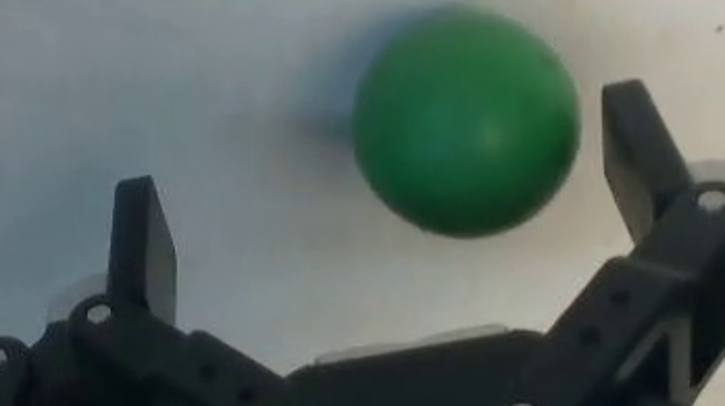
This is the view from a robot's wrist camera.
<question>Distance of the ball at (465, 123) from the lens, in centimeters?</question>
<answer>Approximately 22.6cm.</answer>
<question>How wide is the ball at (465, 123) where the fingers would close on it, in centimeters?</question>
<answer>Just about 4.4cm.</answer>
